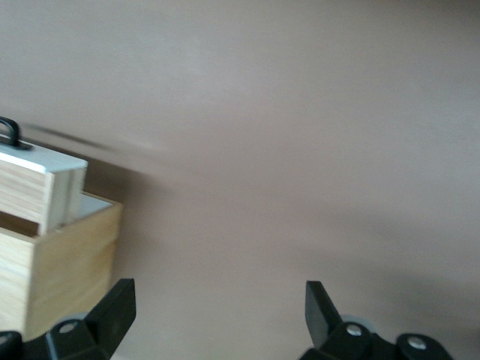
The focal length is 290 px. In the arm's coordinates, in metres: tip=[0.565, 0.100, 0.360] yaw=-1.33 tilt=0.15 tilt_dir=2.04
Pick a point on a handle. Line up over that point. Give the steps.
Handle: pixel (12, 140)
Going straight down, the gripper lands at: (262, 185)
Gap right in the image ≈ -0.337 m
Gap up in the image ≈ 0.083 m
Image right, in the arm's axes = (cos(yaw), sin(yaw)) = (cos(-1.33), sin(-1.33)) = (0.238, -0.971)
Image up, in the arm's axes = (-sin(yaw), cos(yaw)) = (0.971, 0.238)
Move = gap right × image right + gap up × image up = -0.337 × (0.238, -0.971) + 0.083 × (0.971, 0.238) = (0.000, 0.347) m
Goal = tip + move = (0.565, 0.100) + (0.000, 0.347) = (0.565, 0.447) m
Distance to move = √(0.000² + 0.347²) = 0.347 m
Lined up to begin with (within 0.02 m)? 0.347 ≥ 0.02, so no
